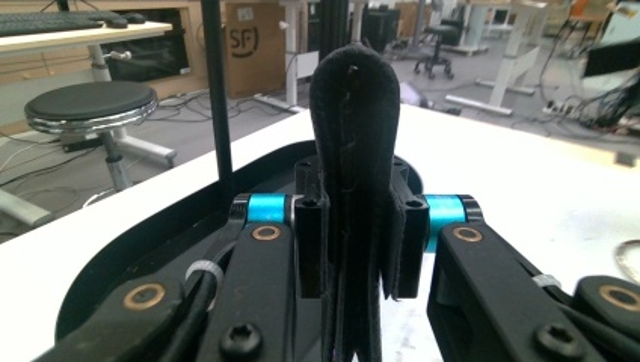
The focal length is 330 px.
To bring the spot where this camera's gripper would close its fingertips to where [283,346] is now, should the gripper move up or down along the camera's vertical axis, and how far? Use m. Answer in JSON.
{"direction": "down", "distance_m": 0.016}

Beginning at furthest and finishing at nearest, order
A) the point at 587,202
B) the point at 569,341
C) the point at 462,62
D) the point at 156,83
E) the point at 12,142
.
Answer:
the point at 462,62 > the point at 156,83 > the point at 12,142 > the point at 587,202 > the point at 569,341

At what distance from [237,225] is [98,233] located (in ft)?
0.898

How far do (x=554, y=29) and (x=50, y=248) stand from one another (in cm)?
459.3

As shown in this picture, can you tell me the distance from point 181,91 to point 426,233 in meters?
2.801

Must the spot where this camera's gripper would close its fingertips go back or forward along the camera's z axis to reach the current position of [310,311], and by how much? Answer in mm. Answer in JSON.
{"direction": "forward", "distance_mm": 98}

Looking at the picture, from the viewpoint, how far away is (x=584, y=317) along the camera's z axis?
5.5cm

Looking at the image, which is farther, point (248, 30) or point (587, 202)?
point (248, 30)

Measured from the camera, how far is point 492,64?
3.699m

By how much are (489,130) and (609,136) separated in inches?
95.58

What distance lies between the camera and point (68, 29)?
3.712 feet

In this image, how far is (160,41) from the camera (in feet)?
7.684

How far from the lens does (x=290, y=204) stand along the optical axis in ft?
0.298

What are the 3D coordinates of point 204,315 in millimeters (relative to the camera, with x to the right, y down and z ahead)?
(-22, 25, 61)

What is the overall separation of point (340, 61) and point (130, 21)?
1583 millimetres

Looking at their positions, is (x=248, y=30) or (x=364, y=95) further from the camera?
(x=248, y=30)

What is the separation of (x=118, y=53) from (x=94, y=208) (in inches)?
62.50

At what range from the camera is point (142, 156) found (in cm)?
170.4

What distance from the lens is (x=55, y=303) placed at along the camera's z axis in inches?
8.32

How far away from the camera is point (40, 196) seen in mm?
1395

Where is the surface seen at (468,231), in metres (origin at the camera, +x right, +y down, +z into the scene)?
(0.033, 0.011, 0.073)

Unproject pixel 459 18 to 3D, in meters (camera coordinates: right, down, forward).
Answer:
(1.688, -1.969, 3.944)

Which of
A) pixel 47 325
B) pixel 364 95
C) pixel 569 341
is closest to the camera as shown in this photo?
pixel 569 341

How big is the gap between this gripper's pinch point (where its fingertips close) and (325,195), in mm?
29

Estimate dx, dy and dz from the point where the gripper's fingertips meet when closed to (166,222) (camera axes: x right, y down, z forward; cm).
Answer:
(-12.7, 2.4, 13.6)

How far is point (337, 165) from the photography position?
0.082 meters

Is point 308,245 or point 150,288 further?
point 308,245
